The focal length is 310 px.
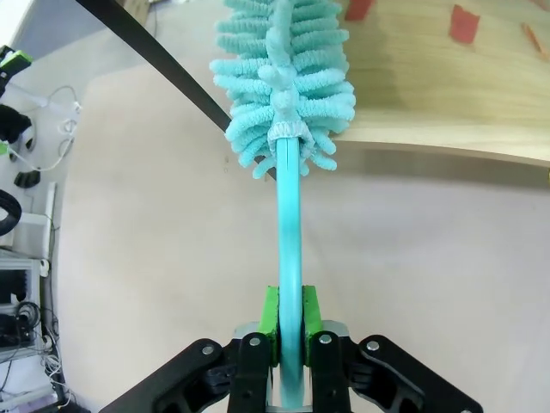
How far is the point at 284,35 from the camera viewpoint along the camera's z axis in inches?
4.78

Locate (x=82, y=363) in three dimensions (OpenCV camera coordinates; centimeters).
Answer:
(-33.5, 26.2, 42.5)

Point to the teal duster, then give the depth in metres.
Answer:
[284,52], 0.123 metres

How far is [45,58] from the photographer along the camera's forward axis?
1.89 meters

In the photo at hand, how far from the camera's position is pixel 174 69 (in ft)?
0.40

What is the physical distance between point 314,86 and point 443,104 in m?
0.12

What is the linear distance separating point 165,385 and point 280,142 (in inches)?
3.99

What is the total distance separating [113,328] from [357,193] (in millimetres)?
407

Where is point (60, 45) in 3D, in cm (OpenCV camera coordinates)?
(-175.2, -138.4, 184.9)

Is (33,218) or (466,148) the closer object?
(466,148)

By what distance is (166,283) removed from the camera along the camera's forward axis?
400 mm

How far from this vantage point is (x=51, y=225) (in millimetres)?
1587

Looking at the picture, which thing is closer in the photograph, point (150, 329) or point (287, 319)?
point (287, 319)

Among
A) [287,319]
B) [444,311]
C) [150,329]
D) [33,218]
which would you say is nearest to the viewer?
[287,319]

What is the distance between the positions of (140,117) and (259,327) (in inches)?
16.95

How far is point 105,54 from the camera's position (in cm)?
167.4

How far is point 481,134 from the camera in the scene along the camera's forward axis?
0.18m

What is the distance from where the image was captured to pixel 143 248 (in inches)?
16.30
